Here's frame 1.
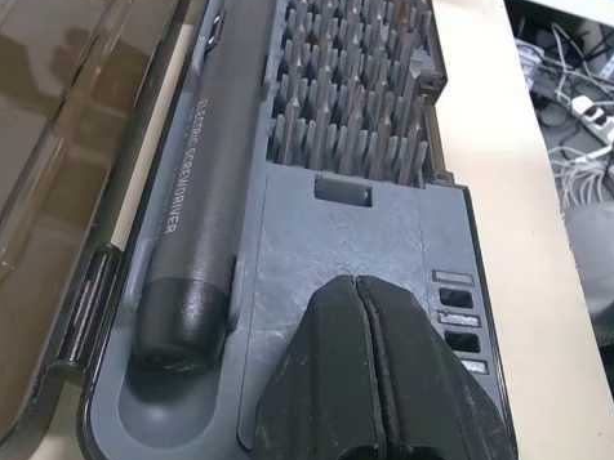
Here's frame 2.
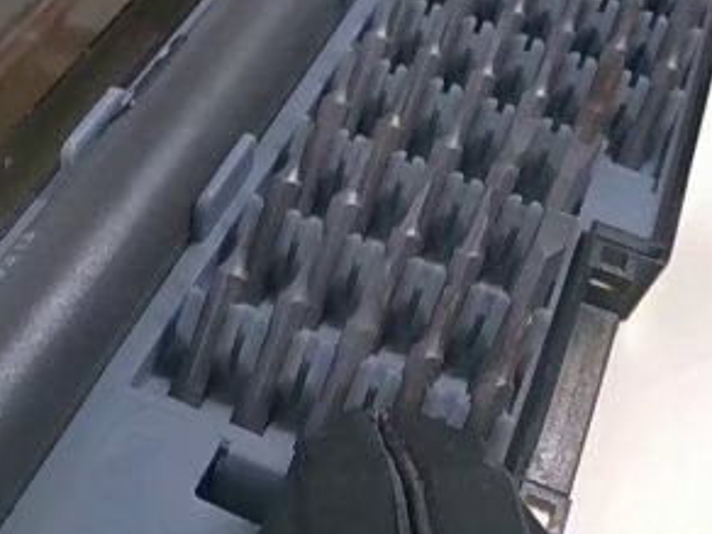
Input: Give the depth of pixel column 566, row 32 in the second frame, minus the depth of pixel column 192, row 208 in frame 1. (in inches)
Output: 1.8
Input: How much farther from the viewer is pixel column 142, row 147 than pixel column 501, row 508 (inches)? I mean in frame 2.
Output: 2.0
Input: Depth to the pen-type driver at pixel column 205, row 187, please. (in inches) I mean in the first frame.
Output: 4.6
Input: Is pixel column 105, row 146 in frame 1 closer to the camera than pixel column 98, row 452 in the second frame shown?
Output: No.
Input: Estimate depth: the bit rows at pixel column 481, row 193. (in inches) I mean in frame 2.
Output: 5.3
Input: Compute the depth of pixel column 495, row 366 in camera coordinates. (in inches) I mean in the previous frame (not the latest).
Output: 4.1
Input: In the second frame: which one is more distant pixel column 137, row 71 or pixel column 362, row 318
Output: pixel column 137, row 71
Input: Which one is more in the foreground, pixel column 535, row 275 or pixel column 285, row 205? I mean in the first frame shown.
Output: pixel column 285, row 205
